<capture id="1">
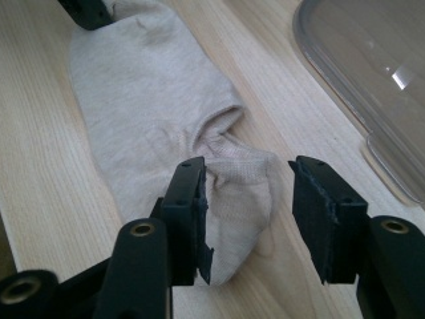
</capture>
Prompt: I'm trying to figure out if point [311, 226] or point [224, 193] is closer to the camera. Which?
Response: point [311, 226]

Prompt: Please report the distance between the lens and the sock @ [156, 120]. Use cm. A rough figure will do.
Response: roughly 17 centimetres

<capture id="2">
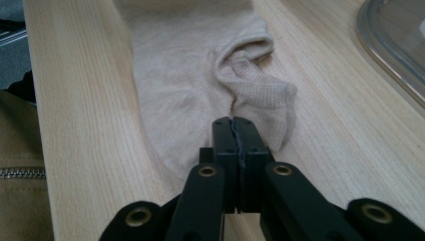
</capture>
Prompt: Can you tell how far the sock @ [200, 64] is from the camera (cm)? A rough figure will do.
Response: roughly 12 centimetres

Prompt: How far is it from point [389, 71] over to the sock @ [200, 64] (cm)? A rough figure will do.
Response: roughly 11 centimetres

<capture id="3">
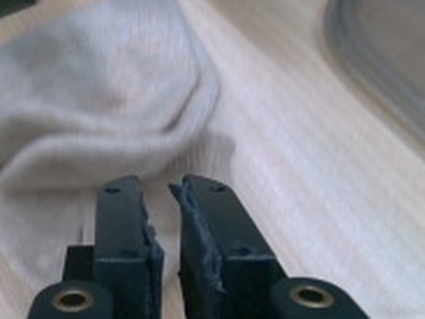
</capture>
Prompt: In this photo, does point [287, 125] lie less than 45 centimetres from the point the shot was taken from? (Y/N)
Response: Y

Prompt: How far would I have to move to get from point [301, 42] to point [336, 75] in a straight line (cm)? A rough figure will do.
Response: roughly 2 centimetres

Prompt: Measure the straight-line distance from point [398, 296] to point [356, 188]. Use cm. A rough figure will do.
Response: roughly 4 centimetres

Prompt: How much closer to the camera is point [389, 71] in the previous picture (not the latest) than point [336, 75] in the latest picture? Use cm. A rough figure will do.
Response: 7 centimetres

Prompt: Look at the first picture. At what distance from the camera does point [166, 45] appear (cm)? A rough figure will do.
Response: roughly 19 centimetres

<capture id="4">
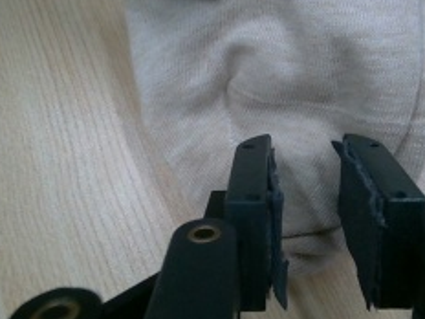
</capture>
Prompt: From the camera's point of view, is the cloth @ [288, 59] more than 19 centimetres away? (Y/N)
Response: N

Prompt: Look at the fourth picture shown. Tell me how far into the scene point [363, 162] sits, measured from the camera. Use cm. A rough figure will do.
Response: roughly 7 centimetres

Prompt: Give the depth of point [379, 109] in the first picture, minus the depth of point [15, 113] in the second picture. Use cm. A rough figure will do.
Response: -3 centimetres

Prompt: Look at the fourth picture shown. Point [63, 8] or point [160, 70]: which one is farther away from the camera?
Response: point [63, 8]

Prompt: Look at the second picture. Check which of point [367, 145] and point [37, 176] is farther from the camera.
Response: point [37, 176]

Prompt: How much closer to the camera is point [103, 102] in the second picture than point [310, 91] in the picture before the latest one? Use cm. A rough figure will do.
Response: 5 centimetres

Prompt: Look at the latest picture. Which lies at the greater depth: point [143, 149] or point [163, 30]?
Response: point [143, 149]

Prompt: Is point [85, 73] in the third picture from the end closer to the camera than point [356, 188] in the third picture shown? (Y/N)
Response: Y

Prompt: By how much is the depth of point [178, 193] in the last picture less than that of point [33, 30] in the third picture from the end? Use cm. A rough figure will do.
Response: 4 centimetres

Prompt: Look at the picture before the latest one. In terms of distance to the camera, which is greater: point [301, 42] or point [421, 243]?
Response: point [301, 42]

